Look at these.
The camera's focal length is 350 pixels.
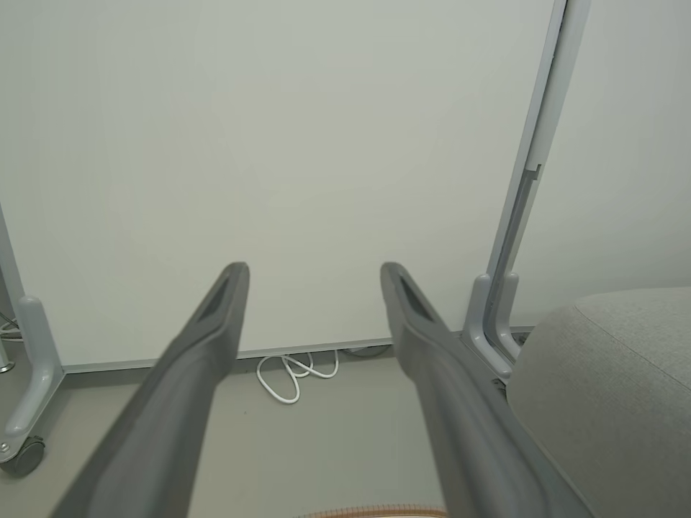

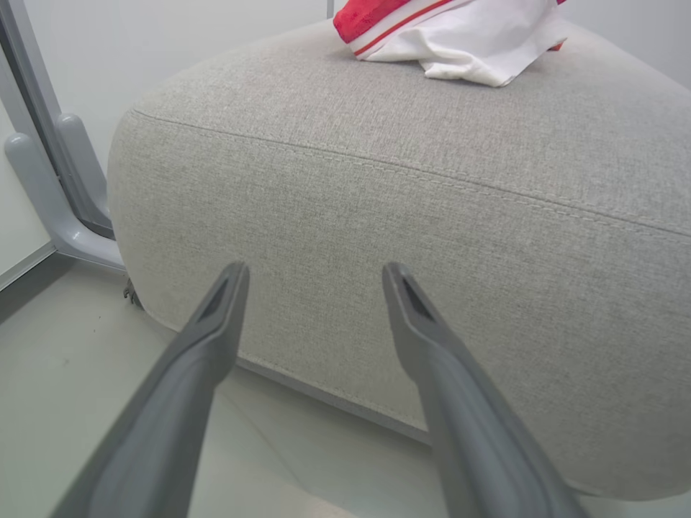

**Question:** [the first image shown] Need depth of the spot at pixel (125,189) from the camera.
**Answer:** 0.58 m

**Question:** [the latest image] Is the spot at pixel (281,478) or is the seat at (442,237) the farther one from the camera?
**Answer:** The spot at pixel (281,478)

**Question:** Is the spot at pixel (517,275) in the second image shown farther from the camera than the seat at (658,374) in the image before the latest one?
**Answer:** No

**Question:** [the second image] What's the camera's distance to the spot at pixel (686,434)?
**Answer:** 0.22 m

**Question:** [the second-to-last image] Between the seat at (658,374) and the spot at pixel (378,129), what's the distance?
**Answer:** 0.54 m

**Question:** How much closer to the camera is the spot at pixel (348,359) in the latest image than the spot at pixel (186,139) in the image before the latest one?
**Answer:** 0.29 m

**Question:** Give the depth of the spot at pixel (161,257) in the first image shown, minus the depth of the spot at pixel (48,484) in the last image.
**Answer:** 0.30 m

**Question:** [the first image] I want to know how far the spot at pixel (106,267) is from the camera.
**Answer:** 0.62 m

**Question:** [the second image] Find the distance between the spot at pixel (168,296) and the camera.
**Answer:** 0.33 m

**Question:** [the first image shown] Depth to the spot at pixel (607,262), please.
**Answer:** 0.94 m

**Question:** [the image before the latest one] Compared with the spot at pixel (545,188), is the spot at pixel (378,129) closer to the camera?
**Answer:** Yes

